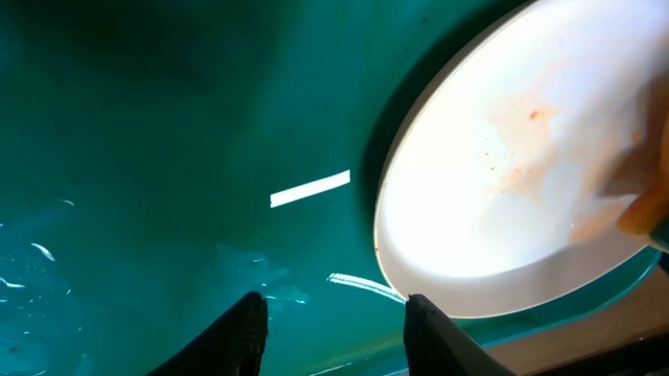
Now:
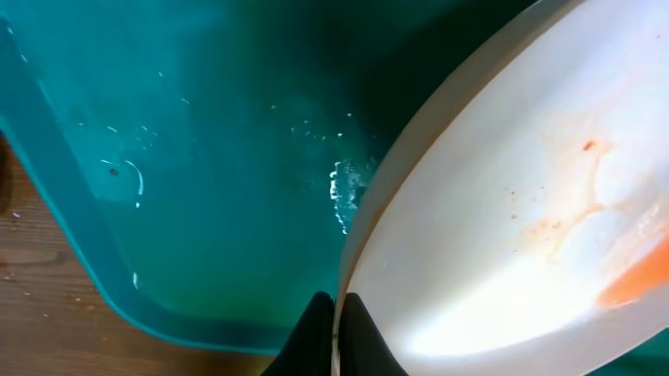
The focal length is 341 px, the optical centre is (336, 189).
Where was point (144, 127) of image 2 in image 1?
[28, 312]
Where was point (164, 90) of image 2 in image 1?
[33, 280]
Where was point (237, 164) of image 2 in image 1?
[135, 307]
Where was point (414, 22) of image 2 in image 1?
[233, 171]
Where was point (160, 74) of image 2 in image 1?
[22, 271]
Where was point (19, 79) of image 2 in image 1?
out of view
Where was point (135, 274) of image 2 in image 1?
out of view
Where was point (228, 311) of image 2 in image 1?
out of view
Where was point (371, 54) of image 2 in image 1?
[210, 202]
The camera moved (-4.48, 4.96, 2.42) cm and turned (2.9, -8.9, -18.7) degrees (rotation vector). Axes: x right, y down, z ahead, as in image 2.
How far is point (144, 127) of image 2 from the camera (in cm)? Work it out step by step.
Same point in image 1: (28, 312)
Lens distortion: small
With the camera's turn undone = (28, 312) rotated by (-2.9, 8.9, 18.7) degrees = (88, 229)
Shift in y = 229 - 127 = 102 px
Pixels from centre = 229 - 189 = 40 px
Depth = (focal length * move down - pixels from centre * move ahead) / shift = (341 * 4.96 - 40 * 2.42) / 102 = (1691.36 - 96.8) / 102 = 1594.56 / 102 = 15.6 cm
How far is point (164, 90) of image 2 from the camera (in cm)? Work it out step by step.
Same point in image 1: (33, 280)
Lens distortion: small
With the camera's turn undone = (33, 280) rotated by (-2.9, 8.9, 18.7) degrees = (101, 203)
Shift in y = 203 - 90 = 113 px
Pixels from centre = 203 - 189 = 14 px
Depth = (focal length * move down - pixels from centre * move ahead) / shift = (341 * 4.96 - 14 * 2.42) / 113 = (1691.36 - 33.88) / 113 = 1657.48 / 113 = 14.7 cm
